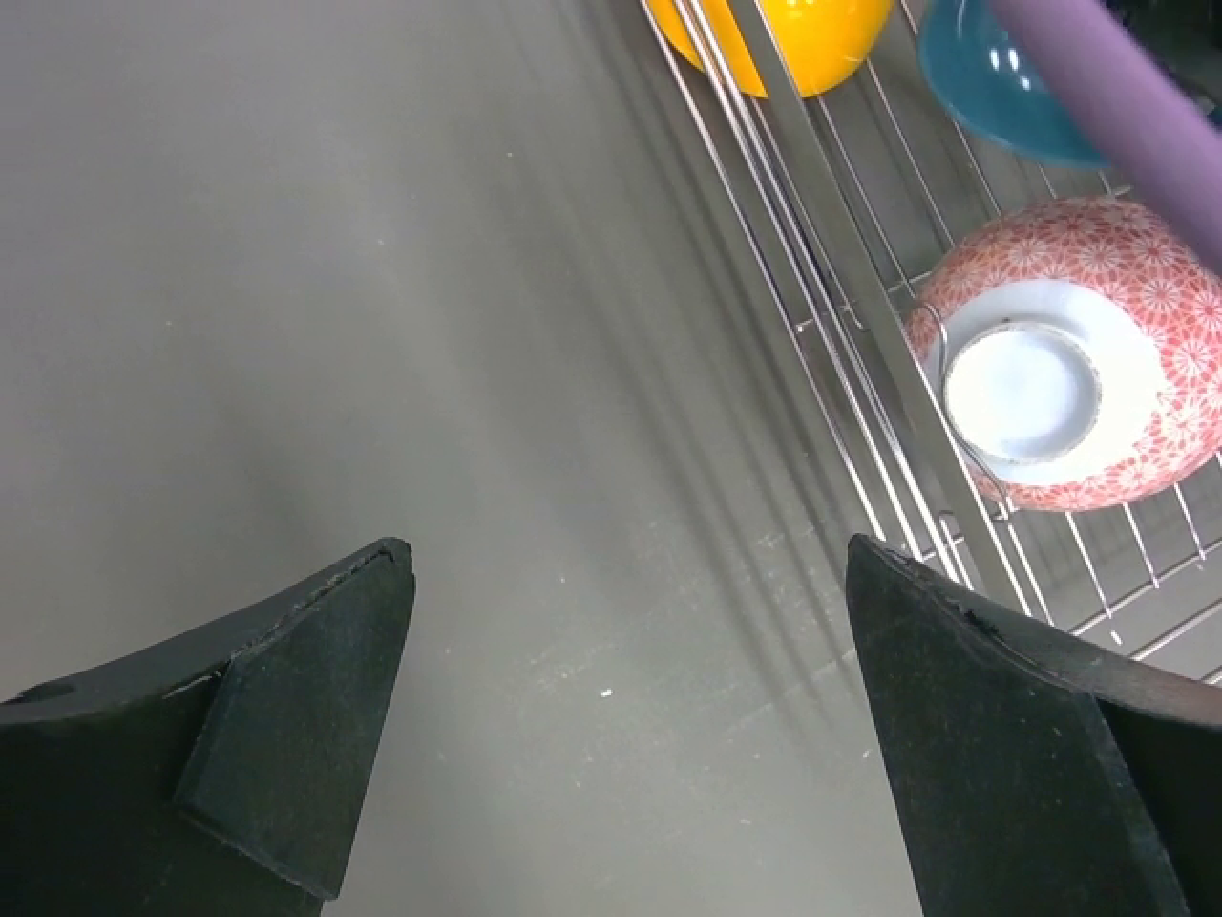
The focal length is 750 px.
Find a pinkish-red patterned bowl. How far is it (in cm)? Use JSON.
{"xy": [1075, 367], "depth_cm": 22.8}
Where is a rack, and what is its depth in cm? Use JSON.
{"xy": [898, 186], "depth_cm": 34.4}
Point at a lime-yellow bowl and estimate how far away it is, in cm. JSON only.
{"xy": [825, 37], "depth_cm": 28.1}
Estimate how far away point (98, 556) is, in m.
0.265
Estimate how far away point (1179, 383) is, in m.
0.223
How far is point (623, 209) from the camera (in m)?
0.315
